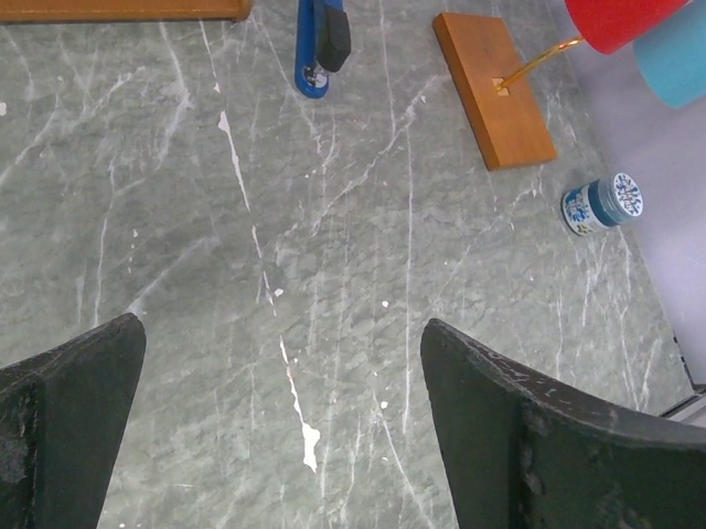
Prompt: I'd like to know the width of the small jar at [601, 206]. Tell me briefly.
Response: To fit around the small jar at [601, 206], the fingers should spread 6.0 cm.

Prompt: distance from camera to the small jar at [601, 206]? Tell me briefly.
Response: The estimated depth of the small jar at [601, 206] from the camera is 58.8 cm.

